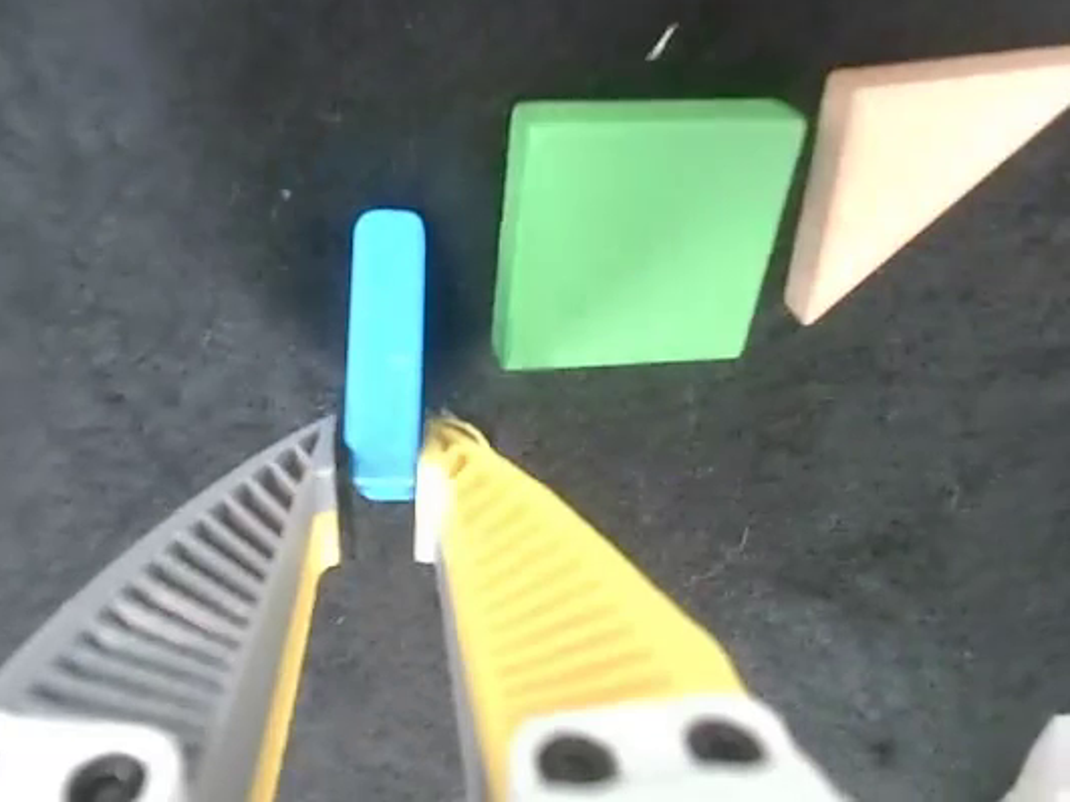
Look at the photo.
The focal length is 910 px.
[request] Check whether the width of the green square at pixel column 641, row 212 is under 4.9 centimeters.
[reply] yes
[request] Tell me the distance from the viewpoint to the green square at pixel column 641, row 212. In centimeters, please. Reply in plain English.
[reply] The distance between the lens and the green square at pixel column 641, row 212 is 11.6 centimeters.
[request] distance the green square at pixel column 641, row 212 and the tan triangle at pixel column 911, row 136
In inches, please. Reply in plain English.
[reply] Measured point to point, the green square at pixel column 641, row 212 and the tan triangle at pixel column 911, row 136 are 1.4 inches apart.
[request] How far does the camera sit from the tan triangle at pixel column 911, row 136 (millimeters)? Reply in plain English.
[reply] The tan triangle at pixel column 911, row 136 is at a depth of 116 millimeters.
